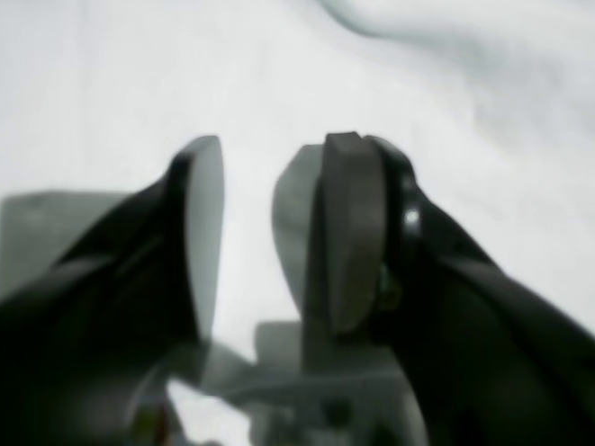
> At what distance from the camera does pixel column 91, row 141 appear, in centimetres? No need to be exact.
About 13 centimetres
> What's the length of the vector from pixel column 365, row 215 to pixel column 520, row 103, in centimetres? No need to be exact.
About 7 centimetres
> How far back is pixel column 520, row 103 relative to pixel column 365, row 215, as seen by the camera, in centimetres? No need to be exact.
About 4 centimetres
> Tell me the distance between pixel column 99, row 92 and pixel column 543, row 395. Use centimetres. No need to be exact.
About 12 centimetres
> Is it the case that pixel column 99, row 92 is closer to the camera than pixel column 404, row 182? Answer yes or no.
No
